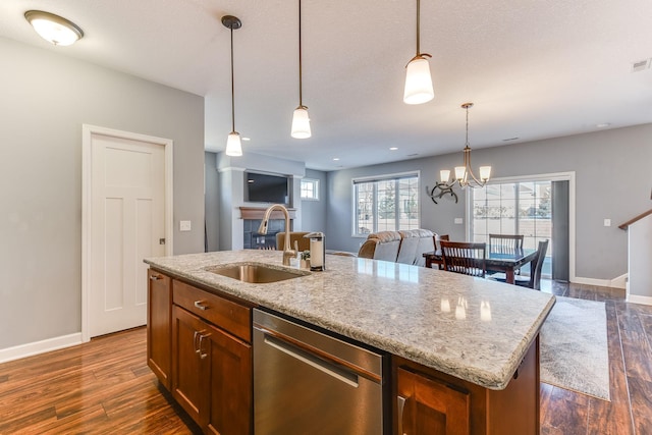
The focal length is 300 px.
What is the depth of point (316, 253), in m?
1.720
